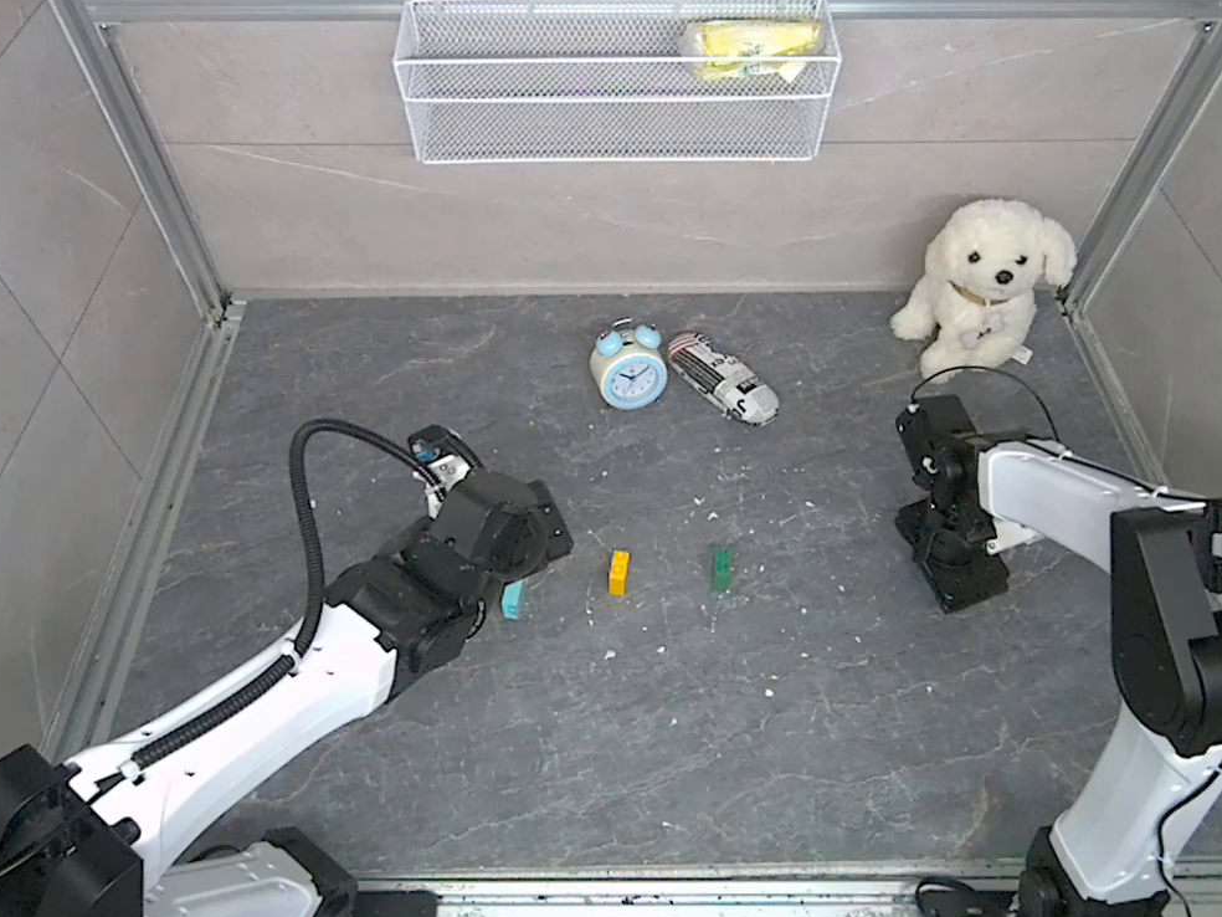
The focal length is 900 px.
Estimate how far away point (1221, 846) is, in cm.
79.9
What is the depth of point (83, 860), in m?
0.405
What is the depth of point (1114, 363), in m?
1.218
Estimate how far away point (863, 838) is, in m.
0.806
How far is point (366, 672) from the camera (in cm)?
54.4
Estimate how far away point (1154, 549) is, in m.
0.513
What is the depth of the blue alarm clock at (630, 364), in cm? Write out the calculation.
Actual span ≈ 11.3 cm
Opposite edges: (630, 318), (630, 410)
Apparent span = 410 − 318 = 92 px
Depth = focal length × actual span / apparent span = 900 × 11.3 / 92 = 110.5 cm
